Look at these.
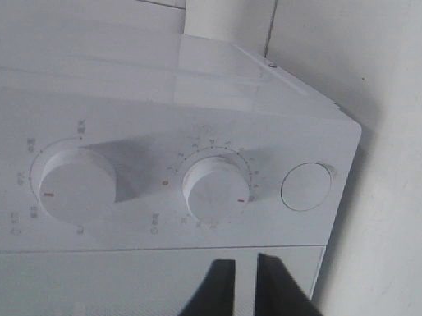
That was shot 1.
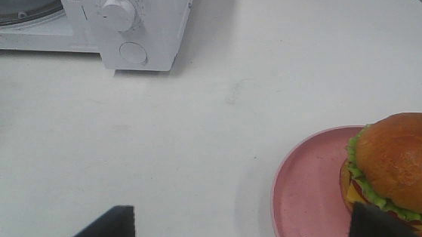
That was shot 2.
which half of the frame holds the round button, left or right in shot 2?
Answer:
Left.
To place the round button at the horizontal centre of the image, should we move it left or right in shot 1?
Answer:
Left.
